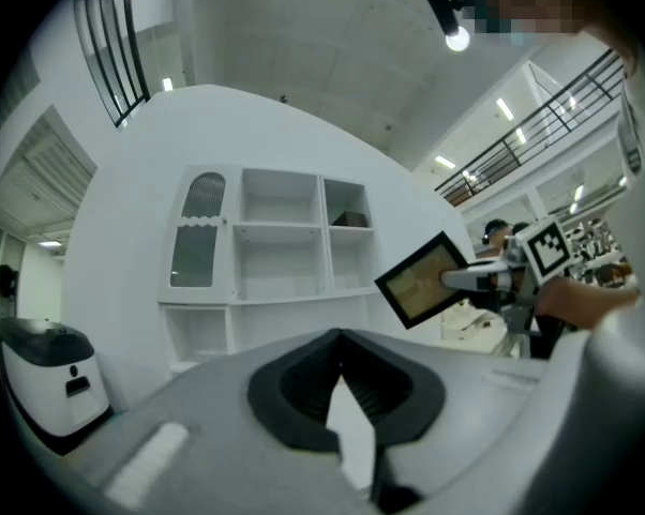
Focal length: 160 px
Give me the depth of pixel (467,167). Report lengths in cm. 266.2 centimetres.
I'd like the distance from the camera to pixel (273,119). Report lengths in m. 1.241 metres.
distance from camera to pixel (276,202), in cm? 101.0 centimetres.
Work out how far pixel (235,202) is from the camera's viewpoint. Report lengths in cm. 67.9 centimetres.
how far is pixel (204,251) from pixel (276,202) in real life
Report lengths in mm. 565 millimetres.
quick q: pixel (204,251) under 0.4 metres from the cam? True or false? False.
